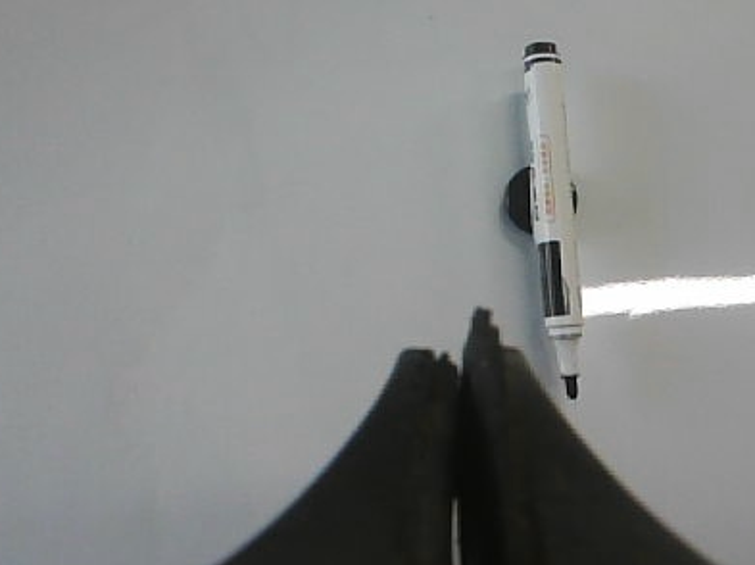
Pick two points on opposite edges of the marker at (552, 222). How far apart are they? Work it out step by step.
Actual size ≈ 13.5 cm
Edge pixels: (538, 42), (567, 393)
Apparent size = √((567 − 538)² + (393 − 42)²) = 352 px
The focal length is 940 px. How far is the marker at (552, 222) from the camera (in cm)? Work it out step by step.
Depth = focal length × actual size ÷ apparent size = 940 × 13.5 ÷ 352 = 36.1 cm
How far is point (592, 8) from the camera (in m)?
0.399
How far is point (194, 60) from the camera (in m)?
0.397
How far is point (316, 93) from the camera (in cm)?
39.3
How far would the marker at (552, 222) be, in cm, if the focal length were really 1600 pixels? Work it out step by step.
Depth = focal length × actual size ÷ apparent size = 1600 × 13.5 ÷ 352 = 61.4 cm
